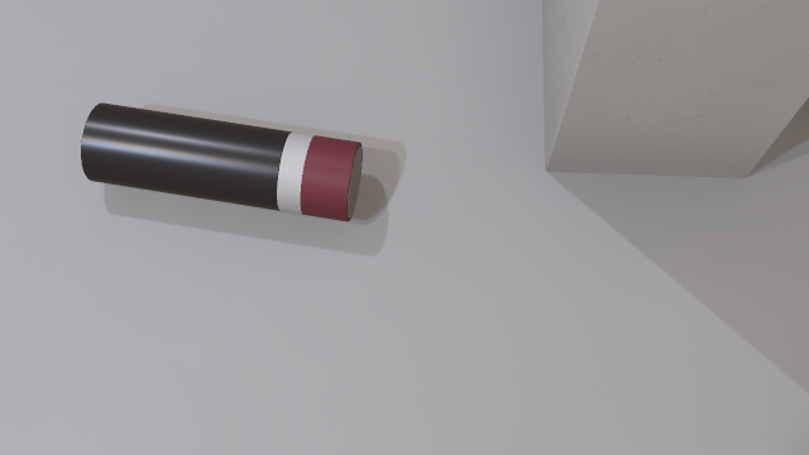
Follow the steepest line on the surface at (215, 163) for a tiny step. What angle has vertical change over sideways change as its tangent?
28 degrees
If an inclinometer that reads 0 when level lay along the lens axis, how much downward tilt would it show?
69 degrees
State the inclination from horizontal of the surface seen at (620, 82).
90 degrees
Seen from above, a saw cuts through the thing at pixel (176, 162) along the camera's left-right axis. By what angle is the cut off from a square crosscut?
79 degrees
